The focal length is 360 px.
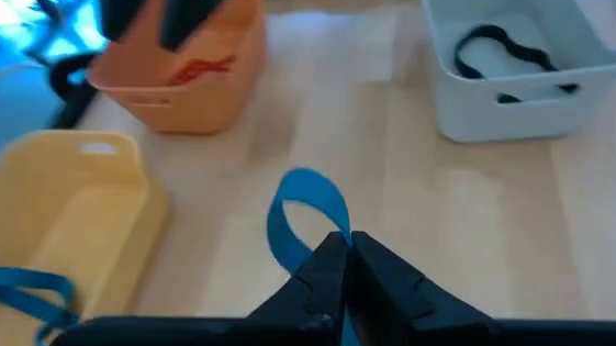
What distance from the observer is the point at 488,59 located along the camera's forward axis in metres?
0.366

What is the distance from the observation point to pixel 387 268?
0.254 ft

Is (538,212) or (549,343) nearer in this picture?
(549,343)

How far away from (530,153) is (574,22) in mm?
124

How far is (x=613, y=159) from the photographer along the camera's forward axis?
11.12 inches

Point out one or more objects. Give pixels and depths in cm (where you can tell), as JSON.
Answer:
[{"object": "orange basket", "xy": [186, 89], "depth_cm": 32.7}, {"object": "black band", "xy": [492, 32]}]

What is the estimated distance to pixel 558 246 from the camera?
0.832ft

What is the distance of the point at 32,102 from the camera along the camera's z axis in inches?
81.55

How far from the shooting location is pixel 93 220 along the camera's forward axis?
13.89 inches

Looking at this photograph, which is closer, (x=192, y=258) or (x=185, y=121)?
(x=192, y=258)

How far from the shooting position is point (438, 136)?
0.330 meters

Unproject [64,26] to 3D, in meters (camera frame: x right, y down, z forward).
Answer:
(-1.670, -1.000, 2.492)

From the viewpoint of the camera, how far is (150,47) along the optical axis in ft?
1.438

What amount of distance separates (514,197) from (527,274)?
64 mm

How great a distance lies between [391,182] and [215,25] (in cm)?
33.4

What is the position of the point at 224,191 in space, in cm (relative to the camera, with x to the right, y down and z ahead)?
(-8.0, 1.8, 34.4)

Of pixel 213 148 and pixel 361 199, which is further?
pixel 213 148

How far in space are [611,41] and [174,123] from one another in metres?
0.455
